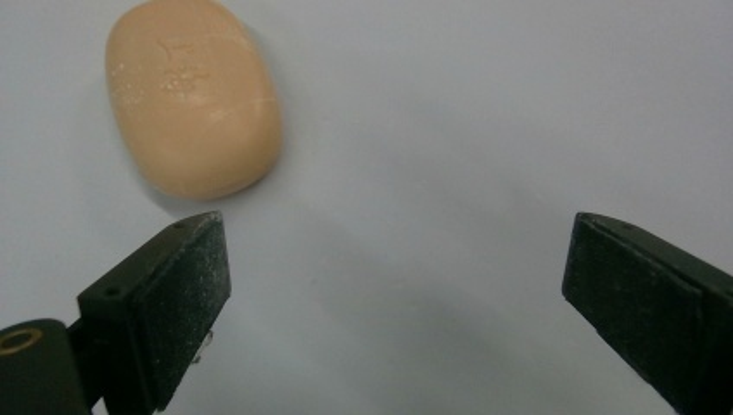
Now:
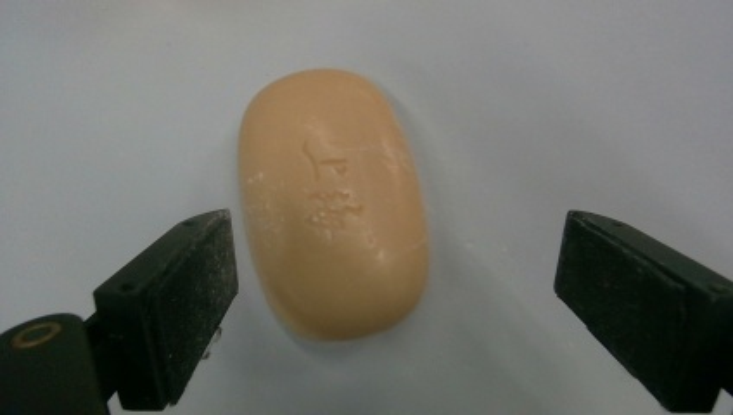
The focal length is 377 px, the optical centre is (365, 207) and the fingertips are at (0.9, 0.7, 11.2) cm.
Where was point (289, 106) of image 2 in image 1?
[144, 16]
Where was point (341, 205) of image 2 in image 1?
[191, 74]
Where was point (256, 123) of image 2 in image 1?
[118, 33]
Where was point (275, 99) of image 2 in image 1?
[133, 14]
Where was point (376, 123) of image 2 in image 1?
[218, 20]
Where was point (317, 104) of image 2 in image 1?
[168, 12]
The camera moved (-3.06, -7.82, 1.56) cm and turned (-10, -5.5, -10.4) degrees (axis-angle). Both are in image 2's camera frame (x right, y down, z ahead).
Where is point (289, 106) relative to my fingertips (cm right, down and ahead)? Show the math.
Same point in image 1: (144, 16)
Lens distortion: small
Without the rotation = (144, 16) rotated by (10, 5.5, 10.4) degrees = (213, -101)
Parallax in y = -101 - 106 = -207 px
Pixels from centre = -101 - 207 = -308 px
Depth = (focal length · move down - pixels from centre · move ahead) / parallax = (377 · (-7.82) - (-308) · 1.56) / (-207) = (-2948.14 - (-480.48)) / (-207) = -2467.66 / (-207) = 11.9 cm
Right of the camera = (x - centre x) · depth / focal length = (289 - 365) · 11.9 / 377 = -2.4 cm
Down from the camera = (y - centre y) · depth / focal length = (106 - 207) · 11.9 / 377 = -3.2 cm
From the fingertips = (right, down, depth) - fingertips = (-2.4, -3.2, 11.9) - (0.9, 0.7, 11.2) = (-3.3, -3.9, 0.7) cm
Between the fingers? no
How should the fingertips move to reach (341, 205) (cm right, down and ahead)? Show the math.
Same point in image 1: (191, 74)
Lens distortion: small
Without the rotation = (191, 74) rotated by (10, 5.5, 10.4) degrees = (254, -27)
Parallax in y = -27 - 205 = -232 px
Pixels from centre = -27 - 207 = -234 px
Depth = (focal length · move down - pixels from centre · move ahead) / parallax = (377 · (-7.82) - (-234) · 1.56) / (-232) = (-2948.14 - (-365.04)) / (-232) = -2583.1 / (-232) = 11.1 cm
Right of the camera = (x - centre x) · depth / focal length = (341 - 365) · 11.1 / 377 = -0.7 cm
Down from the camera = (y - centre y) · depth / focal length = (205 - 207) · 11.1 / 377 = -0.1 cm
From the fingertips = (right, down, depth) - fingertips = (-0.7, -0.1, 11.1) - (0.9, 0.7, 11.2) = (-1.6, -0.8, -0.1) cm
Between the fingers? yes
